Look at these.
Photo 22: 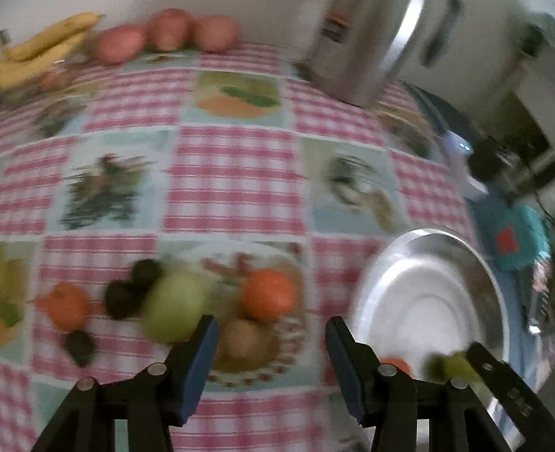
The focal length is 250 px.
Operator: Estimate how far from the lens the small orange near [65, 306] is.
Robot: 0.120 m
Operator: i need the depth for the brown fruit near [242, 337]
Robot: 0.148 m
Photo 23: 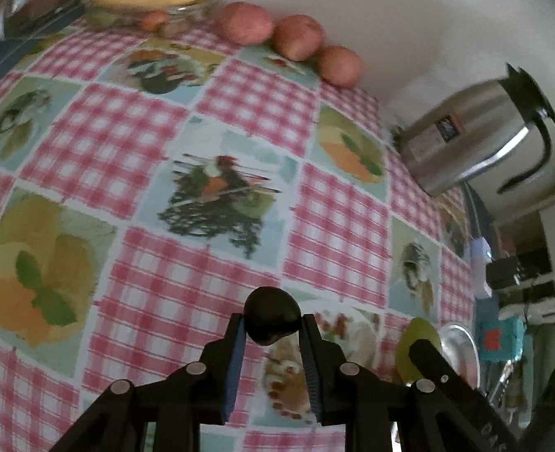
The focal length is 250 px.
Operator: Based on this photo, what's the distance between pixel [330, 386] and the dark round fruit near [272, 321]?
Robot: 0.048 m
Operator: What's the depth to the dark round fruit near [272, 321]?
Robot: 0.108 m
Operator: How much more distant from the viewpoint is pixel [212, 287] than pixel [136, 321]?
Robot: 0.031 m
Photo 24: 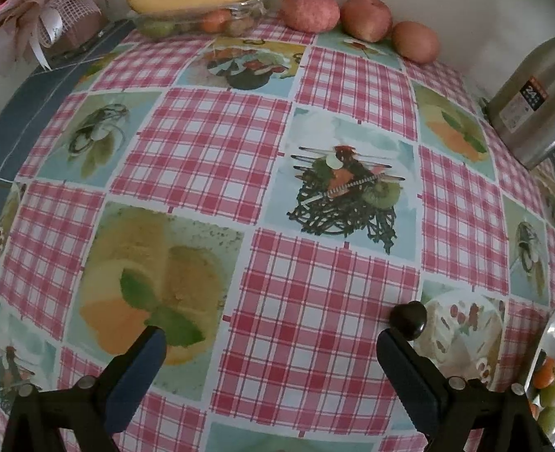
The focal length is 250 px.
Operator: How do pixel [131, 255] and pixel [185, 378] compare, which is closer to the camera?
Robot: Pixel [185, 378]
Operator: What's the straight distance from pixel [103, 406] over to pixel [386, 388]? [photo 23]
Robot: 0.084 m
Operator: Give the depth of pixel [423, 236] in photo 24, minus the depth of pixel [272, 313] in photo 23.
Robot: 0.066 m
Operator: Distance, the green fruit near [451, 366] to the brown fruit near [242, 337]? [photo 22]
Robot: 0.198 m
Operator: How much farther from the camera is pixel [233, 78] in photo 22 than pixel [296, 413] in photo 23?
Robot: 0.130 m
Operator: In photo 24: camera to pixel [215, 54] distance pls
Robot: 0.234 m
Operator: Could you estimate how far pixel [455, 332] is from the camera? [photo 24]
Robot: 0.149 m
